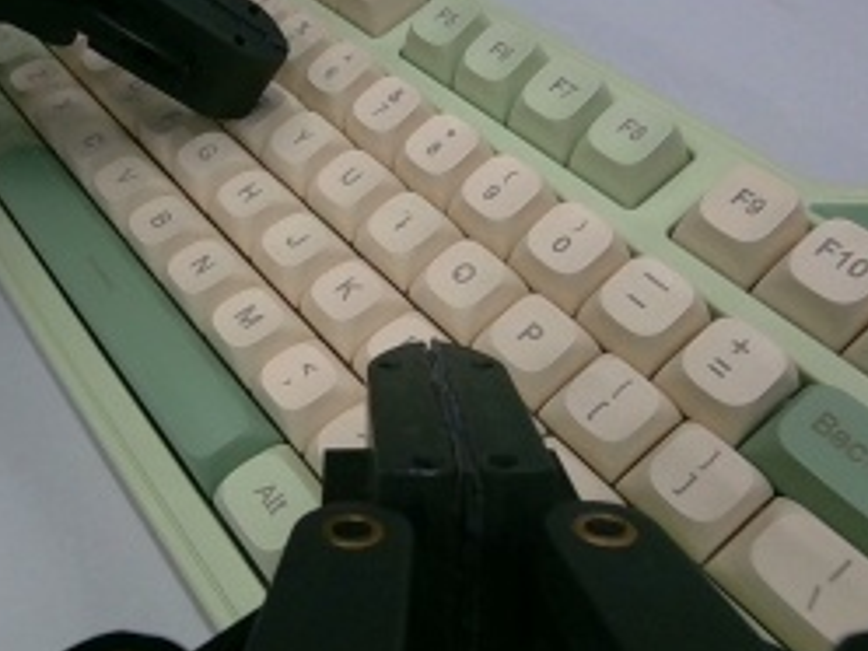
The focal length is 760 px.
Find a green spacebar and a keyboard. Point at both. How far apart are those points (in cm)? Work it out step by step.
Green spacebar: pixel (211, 421), depth ≈ 14.7 cm
Keyboard: pixel (803, 365), depth ≈ 13.1 cm
Offset across the image ≈ 10.6 cm
Depth offset = 14.7 - 13.1 = 1.6 cm
Distance = √(offset across the image² + depth offset²) = √(10.6² + 1.6²) = 10.7 cm
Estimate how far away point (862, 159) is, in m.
0.19
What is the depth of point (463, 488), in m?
0.07
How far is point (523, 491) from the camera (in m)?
0.07
